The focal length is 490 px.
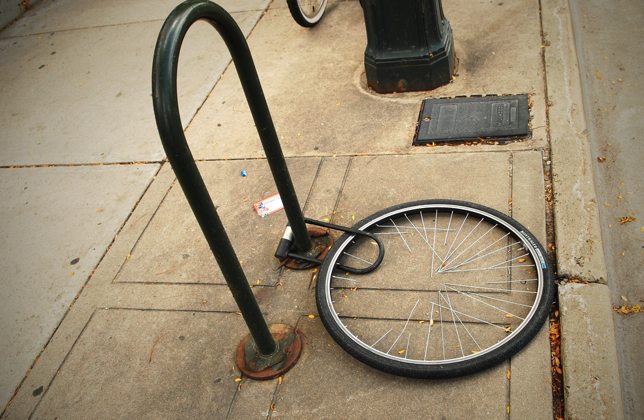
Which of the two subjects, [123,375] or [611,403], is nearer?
[611,403]

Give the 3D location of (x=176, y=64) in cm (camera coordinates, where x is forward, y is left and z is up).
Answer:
(167, 50, 50)

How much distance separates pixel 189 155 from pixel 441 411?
4.88 ft

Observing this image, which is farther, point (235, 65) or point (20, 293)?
point (20, 293)

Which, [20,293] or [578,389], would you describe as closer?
[578,389]

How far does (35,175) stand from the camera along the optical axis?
4161mm

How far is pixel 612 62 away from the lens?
161 inches

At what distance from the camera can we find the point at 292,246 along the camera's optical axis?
2910 mm

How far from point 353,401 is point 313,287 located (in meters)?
0.73

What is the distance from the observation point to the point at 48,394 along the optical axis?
251 cm

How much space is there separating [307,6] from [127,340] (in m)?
4.33

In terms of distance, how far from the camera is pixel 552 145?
325 cm

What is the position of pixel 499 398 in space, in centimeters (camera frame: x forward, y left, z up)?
(210, -76, -81)

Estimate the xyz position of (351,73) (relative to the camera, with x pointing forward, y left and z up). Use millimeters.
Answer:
(4507, -270, 1259)

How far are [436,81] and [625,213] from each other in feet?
5.89

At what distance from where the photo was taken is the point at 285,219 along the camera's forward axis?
326cm

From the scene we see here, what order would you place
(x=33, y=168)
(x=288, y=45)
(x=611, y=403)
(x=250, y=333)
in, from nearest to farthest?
(x=611, y=403) → (x=250, y=333) → (x=33, y=168) → (x=288, y=45)

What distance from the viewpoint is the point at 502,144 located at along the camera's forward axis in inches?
134

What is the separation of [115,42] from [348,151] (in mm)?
3848

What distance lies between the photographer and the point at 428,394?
2.17m

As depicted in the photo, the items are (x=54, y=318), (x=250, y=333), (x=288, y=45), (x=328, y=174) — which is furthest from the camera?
(x=288, y=45)

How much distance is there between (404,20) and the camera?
3.77 metres

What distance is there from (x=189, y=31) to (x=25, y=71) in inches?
78.9
